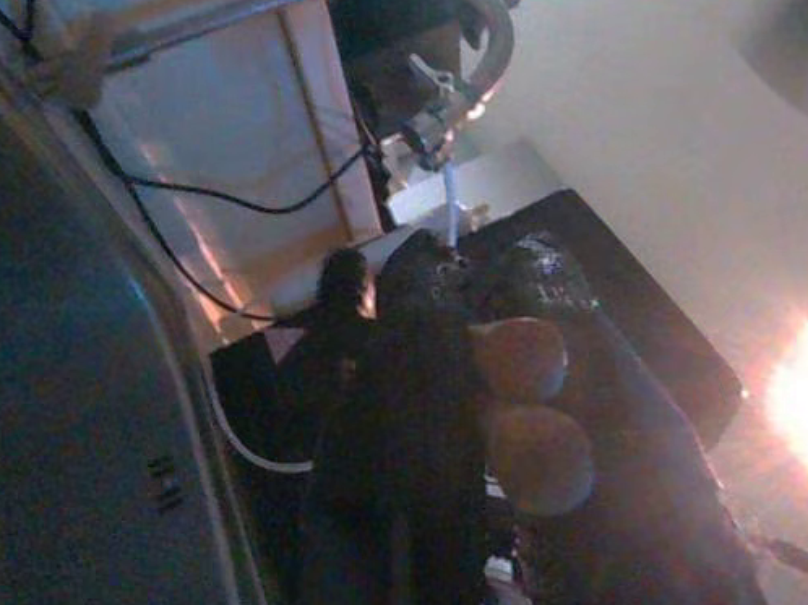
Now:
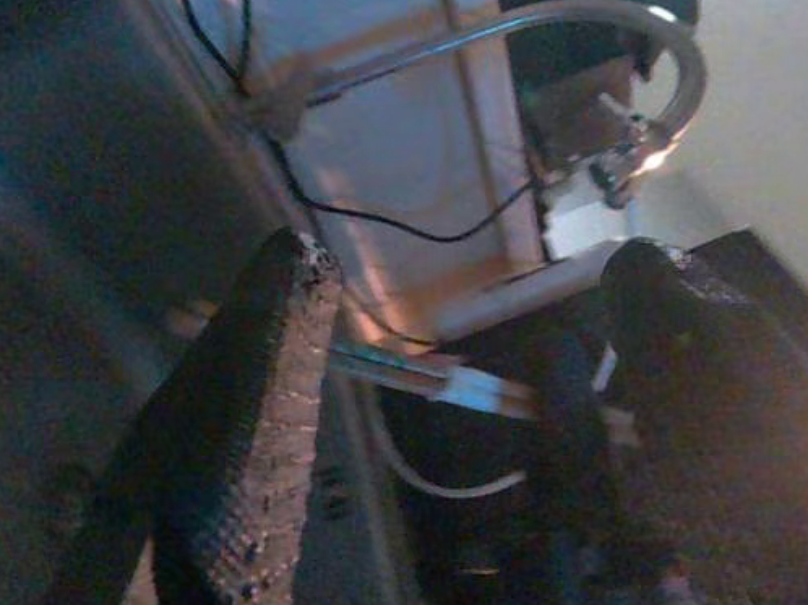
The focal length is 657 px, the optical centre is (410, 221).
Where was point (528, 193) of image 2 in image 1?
[360, 160]
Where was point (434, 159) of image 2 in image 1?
[263, 128]
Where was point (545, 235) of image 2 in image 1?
[387, 203]
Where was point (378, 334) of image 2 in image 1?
[218, 314]
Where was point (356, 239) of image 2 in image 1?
[186, 215]
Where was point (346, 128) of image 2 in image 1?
[162, 96]
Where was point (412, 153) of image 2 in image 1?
[239, 122]
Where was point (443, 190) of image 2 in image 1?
[276, 160]
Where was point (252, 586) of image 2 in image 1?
on the gripper
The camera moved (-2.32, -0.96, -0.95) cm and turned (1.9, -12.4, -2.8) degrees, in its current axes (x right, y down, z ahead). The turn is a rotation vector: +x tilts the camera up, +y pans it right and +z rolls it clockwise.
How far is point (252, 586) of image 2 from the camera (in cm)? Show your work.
In image 1: it moves with the camera, so can't triangulate
Depth ≈ 6.0 cm
